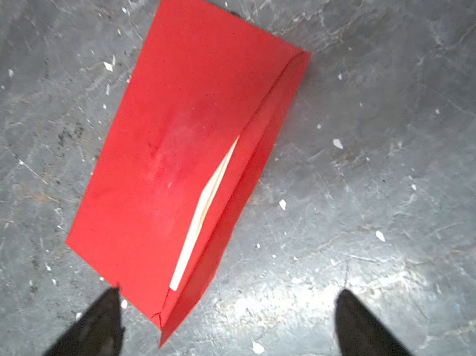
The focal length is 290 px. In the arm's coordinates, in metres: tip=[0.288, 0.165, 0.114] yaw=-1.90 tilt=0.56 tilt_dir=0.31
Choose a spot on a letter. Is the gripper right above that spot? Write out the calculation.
Letter: at (207, 198)
Spot straight below the gripper: (280, 215)
Offset right in the image ≈ -0.052 m
Offset up in the image ≈ 0.008 m
Image right, in the arm's axes = (cos(yaw), sin(yaw)) = (cos(-1.90), sin(-1.90)) = (-0.323, -0.946)
Image up, in the arm's axes = (-sin(yaw), cos(yaw)) = (0.946, -0.323)
Move = offset right × image right + offset up × image up = -0.052 × (-0.323, -0.946) + 0.008 × (0.946, -0.323) = (0.024, 0.047) m
Goal = tip + move = (0.288, 0.165) + (0.024, 0.047) = (0.312, 0.212) m
Length of the move = √(0.024² + 0.047²) = 0.053 m
Lined up (within 0.02 m)? 0.053 ≥ 0.02, so no
